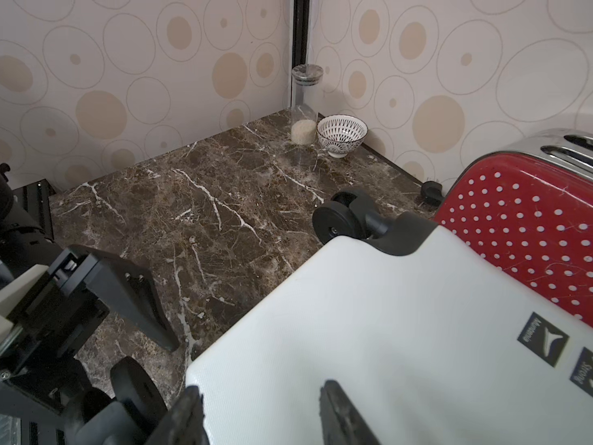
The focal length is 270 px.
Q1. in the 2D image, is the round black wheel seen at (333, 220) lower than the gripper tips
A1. No.

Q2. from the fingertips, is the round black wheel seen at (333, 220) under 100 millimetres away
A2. No.

